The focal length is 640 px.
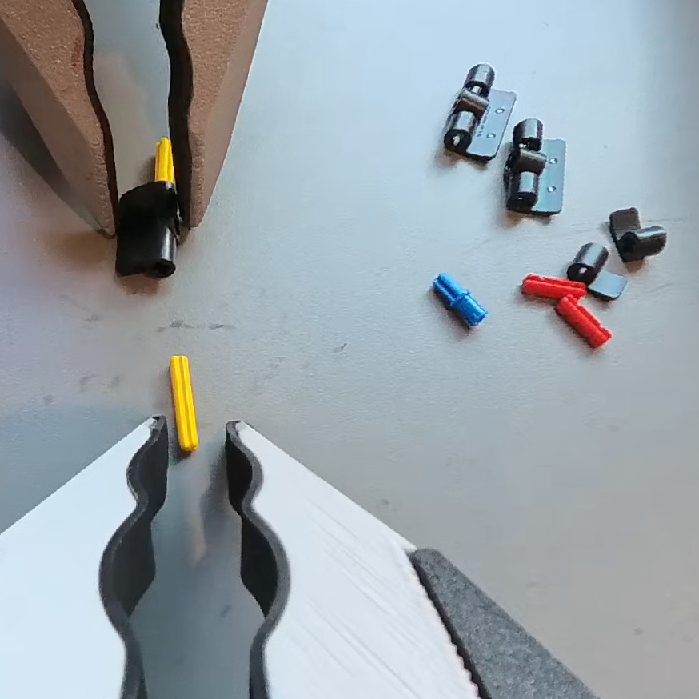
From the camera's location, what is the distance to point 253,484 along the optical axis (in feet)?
0.370

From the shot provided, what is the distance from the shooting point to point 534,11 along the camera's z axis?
0.237 m

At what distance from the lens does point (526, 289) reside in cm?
19.0

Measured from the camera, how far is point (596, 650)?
0.153 meters

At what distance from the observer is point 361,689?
0.070 metres

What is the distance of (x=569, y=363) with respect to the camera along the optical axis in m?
0.186

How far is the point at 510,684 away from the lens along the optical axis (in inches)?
2.96
